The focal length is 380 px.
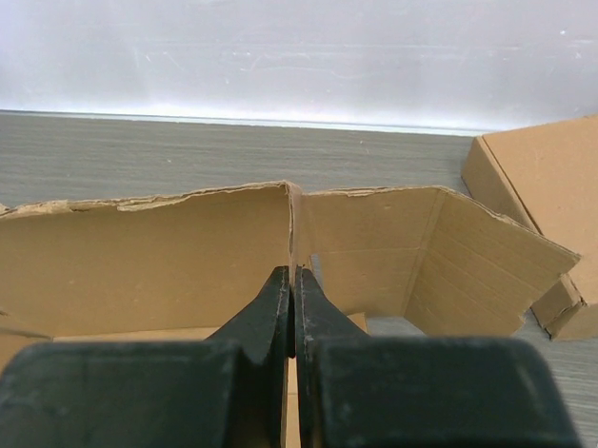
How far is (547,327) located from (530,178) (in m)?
0.132

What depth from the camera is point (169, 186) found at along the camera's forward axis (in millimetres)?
451

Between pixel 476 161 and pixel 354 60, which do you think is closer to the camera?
pixel 476 161

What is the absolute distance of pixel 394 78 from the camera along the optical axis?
1.445ft

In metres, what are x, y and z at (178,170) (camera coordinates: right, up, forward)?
(-0.150, 0.066, 0.465)

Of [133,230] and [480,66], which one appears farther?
[480,66]

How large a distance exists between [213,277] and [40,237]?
0.319 ft

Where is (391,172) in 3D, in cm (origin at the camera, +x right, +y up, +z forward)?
(10.7, 5.9, 43.4)

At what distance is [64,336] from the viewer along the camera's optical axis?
1.006ft

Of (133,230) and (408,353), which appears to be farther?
(133,230)

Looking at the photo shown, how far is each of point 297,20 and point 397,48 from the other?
0.113 metres

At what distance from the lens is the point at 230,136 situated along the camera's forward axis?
0.490 m

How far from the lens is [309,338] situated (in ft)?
0.258

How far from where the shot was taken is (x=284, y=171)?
449 millimetres

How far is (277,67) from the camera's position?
45.3cm

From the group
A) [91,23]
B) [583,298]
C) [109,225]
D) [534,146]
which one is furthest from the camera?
[91,23]

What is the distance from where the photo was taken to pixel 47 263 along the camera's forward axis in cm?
22.1

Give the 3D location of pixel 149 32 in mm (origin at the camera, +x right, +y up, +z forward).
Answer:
(-177, 227, 441)

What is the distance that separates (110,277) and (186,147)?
0.940 feet

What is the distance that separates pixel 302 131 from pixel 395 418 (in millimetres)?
472

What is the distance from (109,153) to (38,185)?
96mm

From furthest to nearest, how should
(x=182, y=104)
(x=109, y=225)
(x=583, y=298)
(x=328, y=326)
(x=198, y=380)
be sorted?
(x=182, y=104) > (x=583, y=298) > (x=109, y=225) > (x=328, y=326) > (x=198, y=380)

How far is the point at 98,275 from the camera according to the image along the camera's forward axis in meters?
0.231
